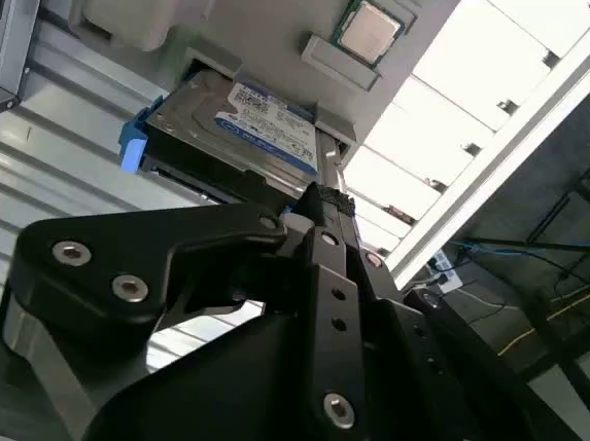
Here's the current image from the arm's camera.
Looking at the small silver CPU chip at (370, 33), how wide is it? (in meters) 0.038m
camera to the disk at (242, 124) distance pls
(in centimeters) 21.3cm
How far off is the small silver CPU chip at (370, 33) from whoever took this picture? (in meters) 0.270m
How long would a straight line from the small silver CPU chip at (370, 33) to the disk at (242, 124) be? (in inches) 4.8in
